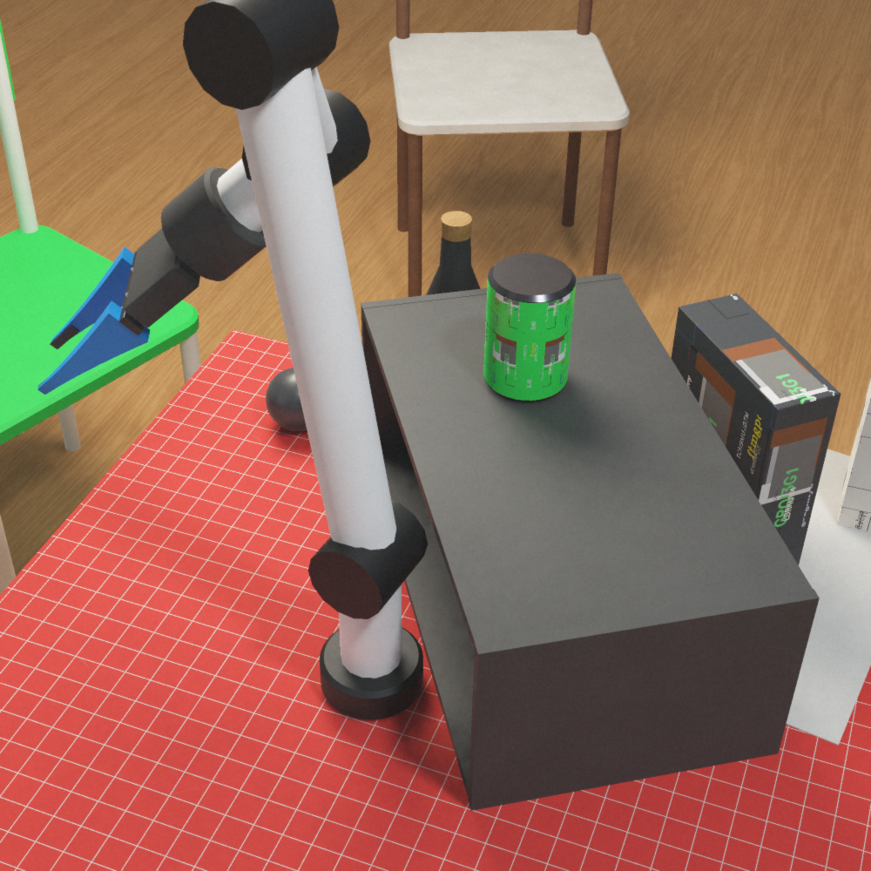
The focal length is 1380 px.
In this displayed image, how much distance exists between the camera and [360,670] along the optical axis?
1.135m

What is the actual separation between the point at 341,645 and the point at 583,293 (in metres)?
0.426

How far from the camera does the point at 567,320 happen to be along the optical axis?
1153 millimetres

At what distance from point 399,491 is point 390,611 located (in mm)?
273

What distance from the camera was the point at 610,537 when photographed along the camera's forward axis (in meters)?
1.061

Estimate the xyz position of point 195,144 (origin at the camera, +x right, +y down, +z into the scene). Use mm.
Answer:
(-605, -735, 3470)

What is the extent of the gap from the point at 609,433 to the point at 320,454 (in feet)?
0.913

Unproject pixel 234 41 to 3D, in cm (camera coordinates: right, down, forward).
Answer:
(-11.9, -23.4, 81.7)

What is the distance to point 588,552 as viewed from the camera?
3.438ft

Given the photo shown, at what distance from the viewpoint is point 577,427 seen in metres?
1.167

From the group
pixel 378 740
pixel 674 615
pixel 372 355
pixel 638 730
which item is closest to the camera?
pixel 674 615

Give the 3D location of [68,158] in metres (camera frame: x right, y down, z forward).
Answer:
(-0.909, -0.687, 3.404)

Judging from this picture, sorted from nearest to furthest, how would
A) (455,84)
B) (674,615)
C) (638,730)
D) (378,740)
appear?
(674,615) → (638,730) → (378,740) → (455,84)

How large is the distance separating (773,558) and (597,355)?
285 millimetres

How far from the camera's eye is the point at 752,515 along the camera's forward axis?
108.3 centimetres

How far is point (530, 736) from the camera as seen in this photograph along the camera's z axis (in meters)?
1.038

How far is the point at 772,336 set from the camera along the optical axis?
1.204 m

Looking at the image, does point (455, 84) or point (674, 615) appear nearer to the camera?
point (674, 615)

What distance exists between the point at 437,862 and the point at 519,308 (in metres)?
0.442

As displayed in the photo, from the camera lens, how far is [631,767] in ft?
3.583

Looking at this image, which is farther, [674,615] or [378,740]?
[378,740]

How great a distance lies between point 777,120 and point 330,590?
2877 mm

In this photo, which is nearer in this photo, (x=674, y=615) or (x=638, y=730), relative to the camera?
(x=674, y=615)
